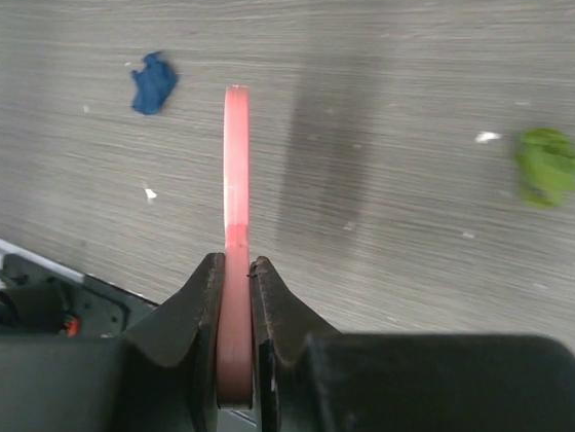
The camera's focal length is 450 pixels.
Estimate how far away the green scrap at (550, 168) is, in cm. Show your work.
Real size ≈ 4.6 cm
Endpoints: (545, 129), (555, 205)
Size in the image = √((555 − 545)² + (205 − 129)²) = 77 px
Depth = focal length × real size ÷ size in the image = 450 × 4.6 ÷ 77 = 26.9 cm
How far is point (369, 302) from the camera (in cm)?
32.3
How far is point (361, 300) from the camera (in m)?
0.325
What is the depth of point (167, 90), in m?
0.397
